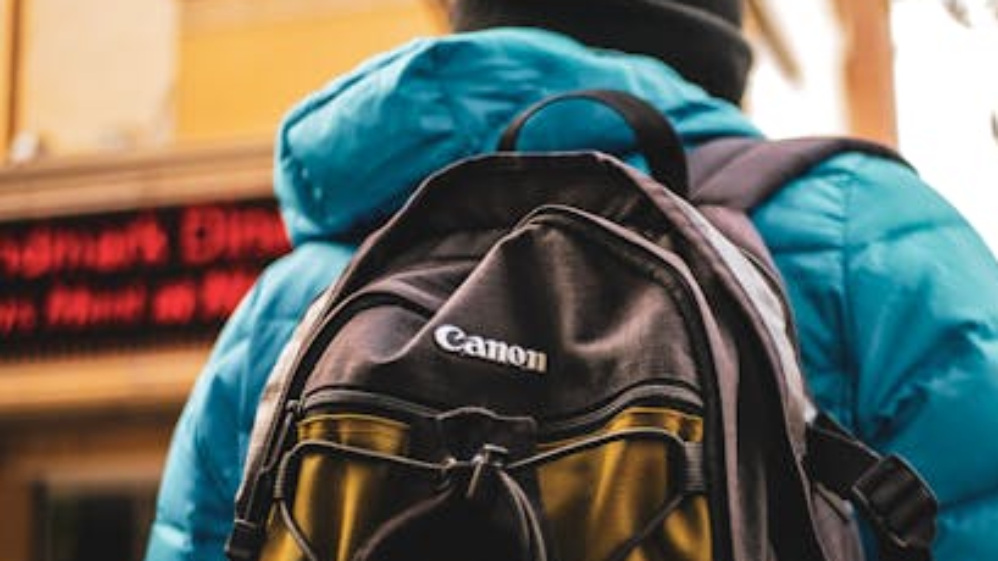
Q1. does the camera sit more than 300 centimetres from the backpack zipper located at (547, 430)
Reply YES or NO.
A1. NO

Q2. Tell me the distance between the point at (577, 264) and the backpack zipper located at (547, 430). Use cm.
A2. ~11 centimetres

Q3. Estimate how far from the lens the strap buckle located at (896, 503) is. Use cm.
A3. ~154 centimetres

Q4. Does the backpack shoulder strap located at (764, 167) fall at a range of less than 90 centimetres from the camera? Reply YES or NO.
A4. NO

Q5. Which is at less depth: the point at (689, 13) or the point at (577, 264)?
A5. The point at (577, 264)

